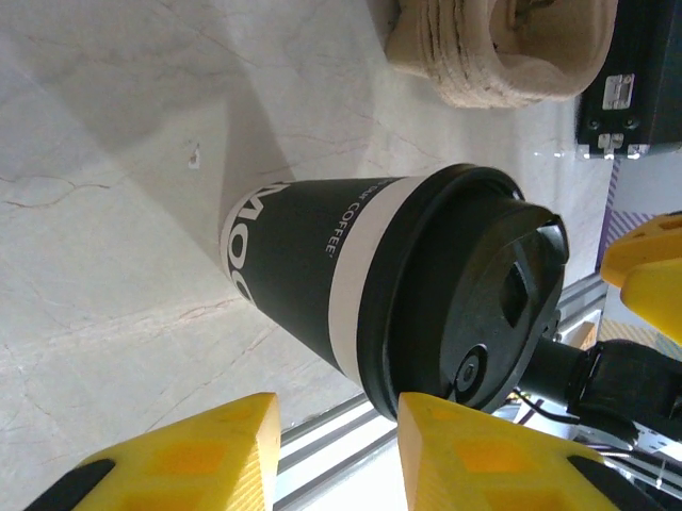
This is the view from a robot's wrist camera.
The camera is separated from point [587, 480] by 5.7 cm.
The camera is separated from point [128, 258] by 17.5 cm.
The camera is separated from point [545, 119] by 40.4 cm.
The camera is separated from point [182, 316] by 19.6 cm.
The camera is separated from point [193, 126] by 18.1 cm.
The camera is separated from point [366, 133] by 25.0 cm.
